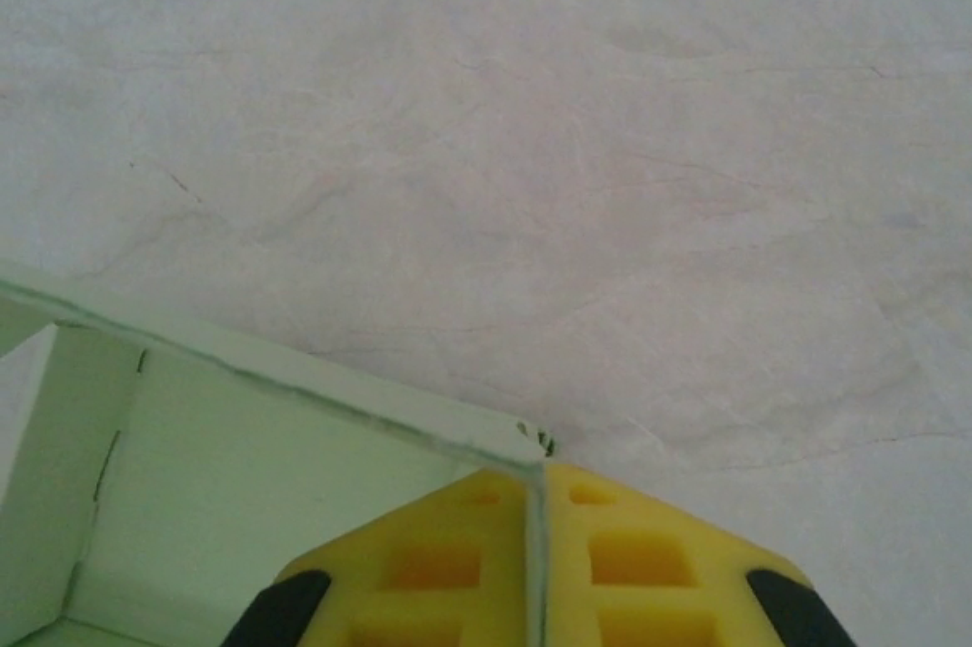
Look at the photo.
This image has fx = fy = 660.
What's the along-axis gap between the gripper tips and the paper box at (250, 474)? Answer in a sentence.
Only counting the approach direction, the paper box at (250, 474) is forward of the fingertip plane by 3.9 in.

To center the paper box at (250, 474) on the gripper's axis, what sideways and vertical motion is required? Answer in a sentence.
Aligning the claw with the paper box at (250, 474) in gripper coordinates takes 3.8 in to the left and 3.7 in down.

